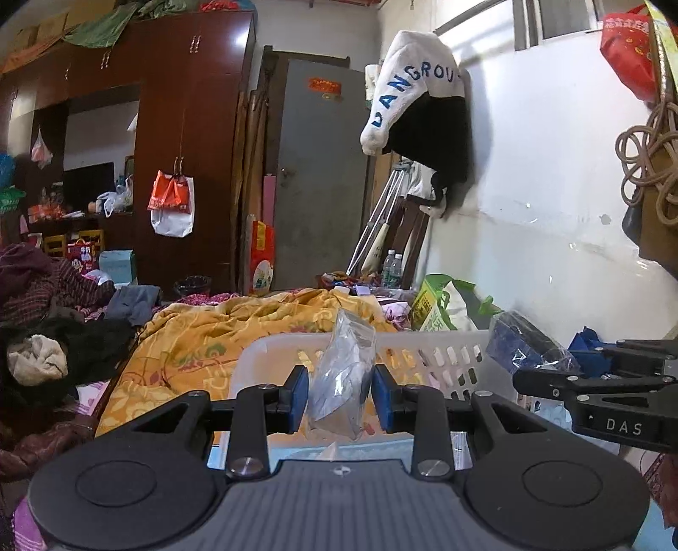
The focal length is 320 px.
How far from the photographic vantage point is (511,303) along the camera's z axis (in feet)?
3.204

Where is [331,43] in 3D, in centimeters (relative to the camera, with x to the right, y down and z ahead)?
(-6.3, -227.2, 211.2)

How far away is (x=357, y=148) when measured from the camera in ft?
7.959

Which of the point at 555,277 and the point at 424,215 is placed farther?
the point at 424,215

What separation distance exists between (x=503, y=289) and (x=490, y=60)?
948 mm

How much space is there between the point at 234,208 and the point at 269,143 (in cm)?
64.8

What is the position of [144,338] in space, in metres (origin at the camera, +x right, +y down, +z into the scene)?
(-0.676, 0.129, 0.947)

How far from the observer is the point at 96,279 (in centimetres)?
117.7

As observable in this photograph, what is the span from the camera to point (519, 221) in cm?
91.9

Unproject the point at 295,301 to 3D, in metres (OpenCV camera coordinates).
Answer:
(-0.165, 0.004, 1.220)

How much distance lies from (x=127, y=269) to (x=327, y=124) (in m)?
1.910

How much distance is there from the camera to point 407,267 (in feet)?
5.233

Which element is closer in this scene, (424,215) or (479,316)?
(479,316)

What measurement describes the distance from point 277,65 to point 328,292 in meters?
2.199

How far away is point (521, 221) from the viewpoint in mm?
910

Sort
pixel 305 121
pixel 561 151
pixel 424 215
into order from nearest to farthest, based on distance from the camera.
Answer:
pixel 561 151
pixel 424 215
pixel 305 121

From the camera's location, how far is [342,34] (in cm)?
208.7

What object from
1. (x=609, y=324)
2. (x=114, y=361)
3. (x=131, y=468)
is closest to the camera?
(x=131, y=468)

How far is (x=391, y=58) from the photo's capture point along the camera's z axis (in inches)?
36.48

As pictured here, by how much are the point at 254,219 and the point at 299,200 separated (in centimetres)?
40.6

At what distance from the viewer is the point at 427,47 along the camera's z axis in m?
0.952

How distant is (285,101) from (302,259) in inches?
52.94

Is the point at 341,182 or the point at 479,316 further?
the point at 341,182
